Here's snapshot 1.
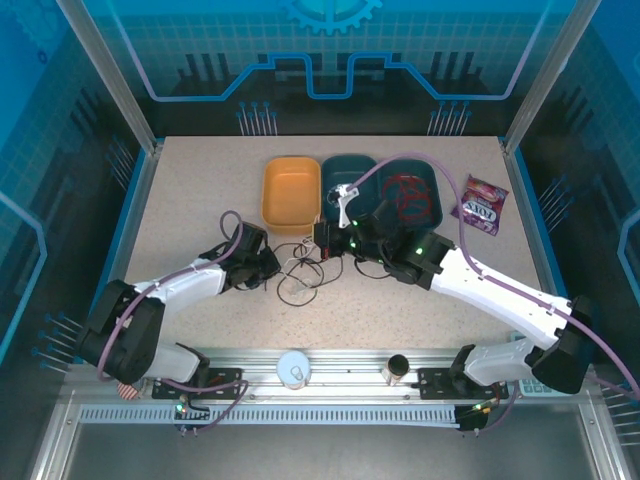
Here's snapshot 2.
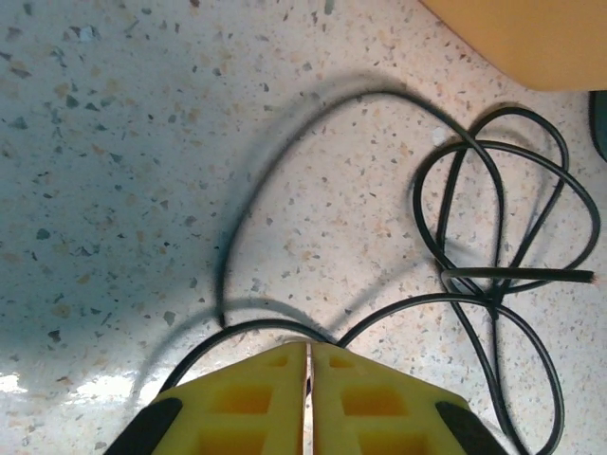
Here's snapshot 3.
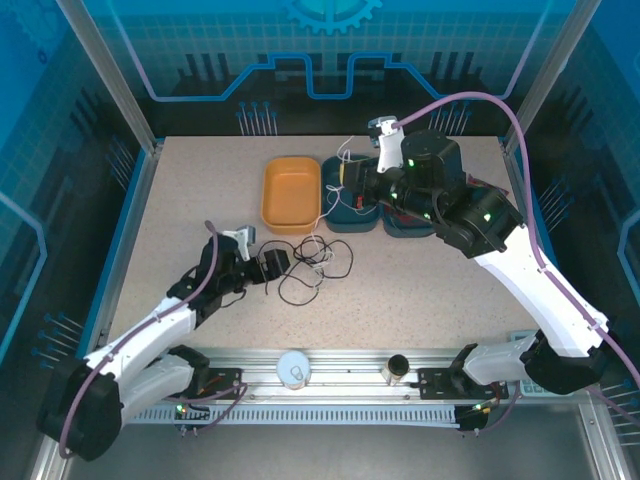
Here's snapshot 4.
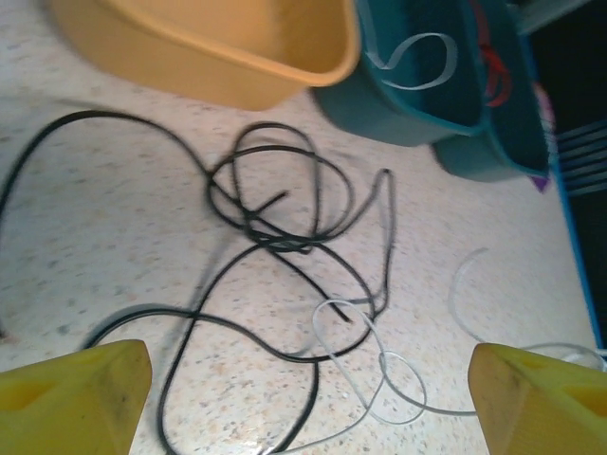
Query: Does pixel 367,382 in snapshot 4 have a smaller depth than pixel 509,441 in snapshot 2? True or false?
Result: False
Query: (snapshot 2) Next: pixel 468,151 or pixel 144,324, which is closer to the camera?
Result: Pixel 144,324
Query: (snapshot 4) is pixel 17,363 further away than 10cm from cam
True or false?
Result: True
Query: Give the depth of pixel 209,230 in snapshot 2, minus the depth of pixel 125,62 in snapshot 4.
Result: -6.6cm
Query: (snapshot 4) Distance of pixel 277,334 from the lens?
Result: 22.2cm
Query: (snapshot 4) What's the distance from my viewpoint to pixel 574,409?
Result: 6.1cm
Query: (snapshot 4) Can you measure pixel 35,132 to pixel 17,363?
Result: 9.9cm
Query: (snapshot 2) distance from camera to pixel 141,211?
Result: 9.7cm
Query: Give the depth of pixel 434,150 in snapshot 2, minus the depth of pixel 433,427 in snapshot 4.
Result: -14.9cm
